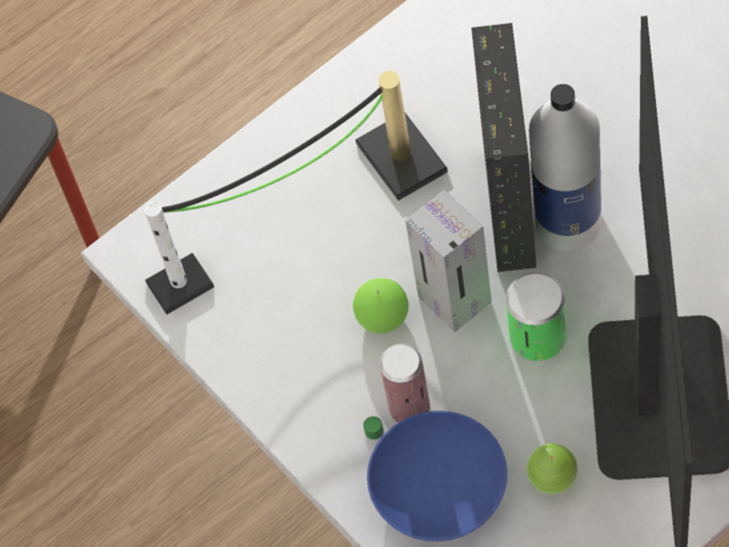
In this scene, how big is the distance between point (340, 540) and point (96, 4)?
1.22 meters

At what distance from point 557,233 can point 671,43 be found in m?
0.36

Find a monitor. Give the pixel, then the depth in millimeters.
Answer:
[652,365], 2741 millimeters

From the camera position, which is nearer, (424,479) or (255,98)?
(424,479)

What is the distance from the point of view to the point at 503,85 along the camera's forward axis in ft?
9.16

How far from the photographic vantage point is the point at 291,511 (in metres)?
3.82

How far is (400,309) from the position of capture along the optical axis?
2.93 meters

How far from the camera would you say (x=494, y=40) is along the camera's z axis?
282.6cm

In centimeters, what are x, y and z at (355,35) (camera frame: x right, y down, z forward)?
(-1.6, -44.7, 426.9)

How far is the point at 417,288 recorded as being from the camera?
116.73 inches

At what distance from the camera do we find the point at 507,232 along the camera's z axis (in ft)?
9.53

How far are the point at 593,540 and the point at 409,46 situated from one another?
0.78 meters

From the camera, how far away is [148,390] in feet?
12.97

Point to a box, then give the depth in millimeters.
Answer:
[505,146], 2751 millimeters

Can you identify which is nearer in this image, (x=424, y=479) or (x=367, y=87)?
(x=424, y=479)

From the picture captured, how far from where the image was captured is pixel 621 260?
2.99m

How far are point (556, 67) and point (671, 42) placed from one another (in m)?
0.16

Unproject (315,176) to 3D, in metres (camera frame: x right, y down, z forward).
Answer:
(-0.066, -0.132, 3.095)

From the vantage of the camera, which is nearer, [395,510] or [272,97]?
[395,510]
